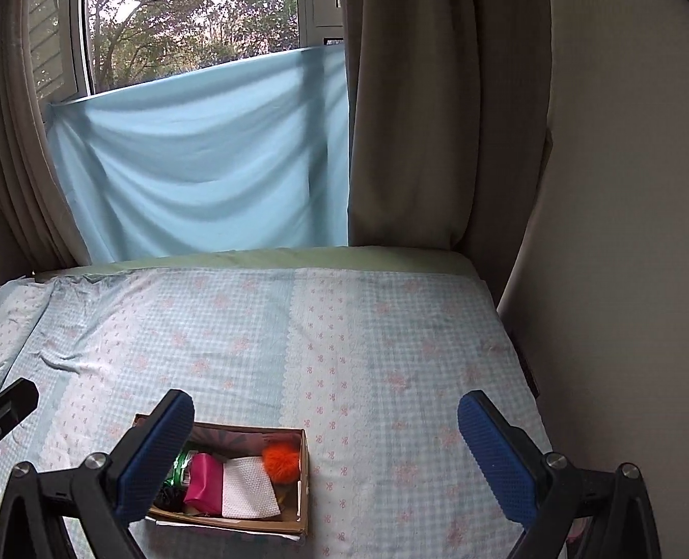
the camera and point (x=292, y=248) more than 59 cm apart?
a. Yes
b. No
a

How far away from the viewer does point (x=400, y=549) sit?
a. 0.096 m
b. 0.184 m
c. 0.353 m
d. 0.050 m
c

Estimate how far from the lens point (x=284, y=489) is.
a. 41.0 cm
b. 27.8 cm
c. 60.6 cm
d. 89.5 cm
a

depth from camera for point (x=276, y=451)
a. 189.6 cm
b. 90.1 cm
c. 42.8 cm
c

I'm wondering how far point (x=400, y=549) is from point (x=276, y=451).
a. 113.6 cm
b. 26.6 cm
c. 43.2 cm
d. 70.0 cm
b

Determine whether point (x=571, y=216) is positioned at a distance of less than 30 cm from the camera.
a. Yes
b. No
b

